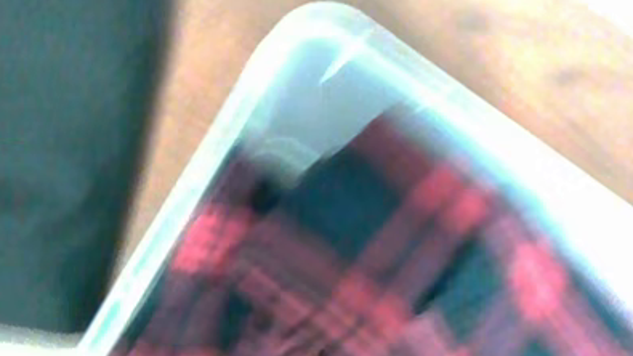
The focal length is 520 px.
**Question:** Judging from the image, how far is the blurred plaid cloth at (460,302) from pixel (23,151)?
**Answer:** 8.4 in

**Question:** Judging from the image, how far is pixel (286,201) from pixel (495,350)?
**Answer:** 4.2 in

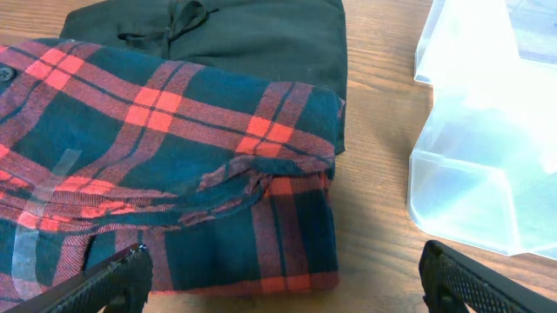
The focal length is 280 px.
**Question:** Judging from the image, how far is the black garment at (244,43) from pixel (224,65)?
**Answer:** 1.2 in

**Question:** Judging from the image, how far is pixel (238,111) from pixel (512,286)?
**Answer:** 6.4 in

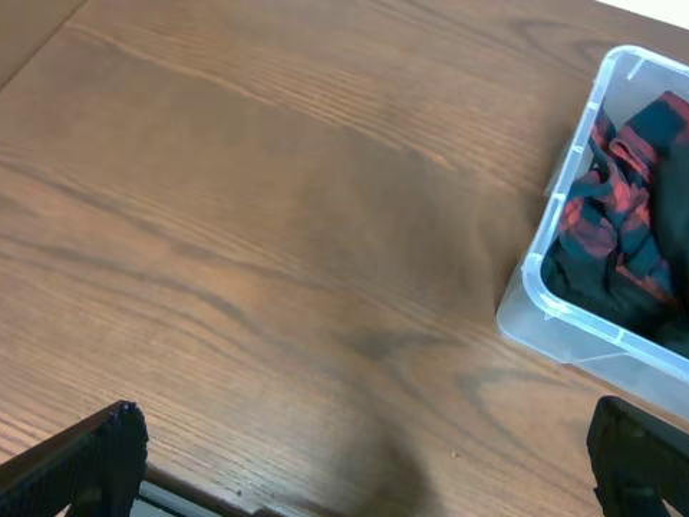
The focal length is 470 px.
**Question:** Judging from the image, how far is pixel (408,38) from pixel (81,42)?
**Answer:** 15.8 in

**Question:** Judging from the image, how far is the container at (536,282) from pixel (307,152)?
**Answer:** 11.5 in

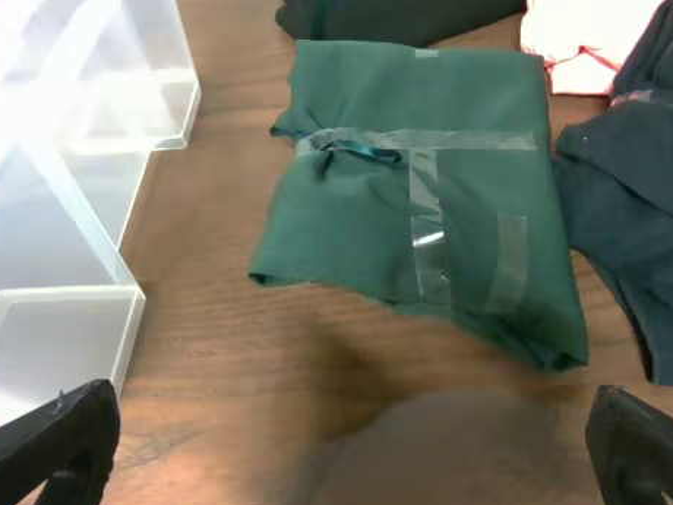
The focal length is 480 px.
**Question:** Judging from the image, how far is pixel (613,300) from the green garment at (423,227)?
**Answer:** 3.8 in

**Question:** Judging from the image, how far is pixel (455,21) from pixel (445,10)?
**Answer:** 0.4 in

